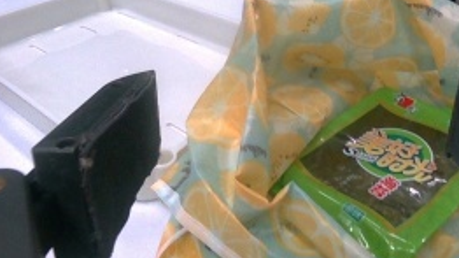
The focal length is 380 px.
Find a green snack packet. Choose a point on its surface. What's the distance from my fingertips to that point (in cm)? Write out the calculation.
Where the fingertips would meet: at (295, 99), depth ≈ 11.2 cm
Green snack packet: at (374, 169), depth ≈ 24.8 cm
Forward = object depth - fingertip depth = 24.8 - 11.2 = 13.6 cm
Right of the fingertips ≈ 6.2 cm
Down from the fingertips ≈ 5.4 cm
Straight-line distance = √(forward² + right² + down²) = √(13.6² + 6.2² + 5.4²) = 15.9 cm
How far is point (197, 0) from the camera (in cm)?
55.3
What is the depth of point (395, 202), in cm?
22.4
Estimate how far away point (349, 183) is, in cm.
24.0
